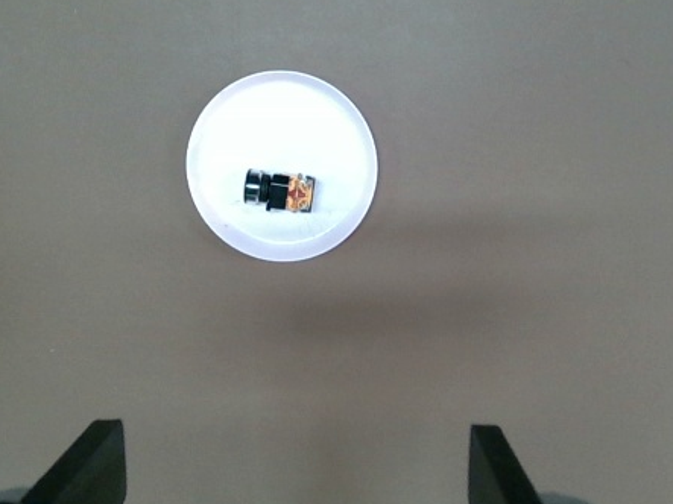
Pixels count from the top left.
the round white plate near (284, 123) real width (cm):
18.5
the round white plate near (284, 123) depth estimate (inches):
22.8
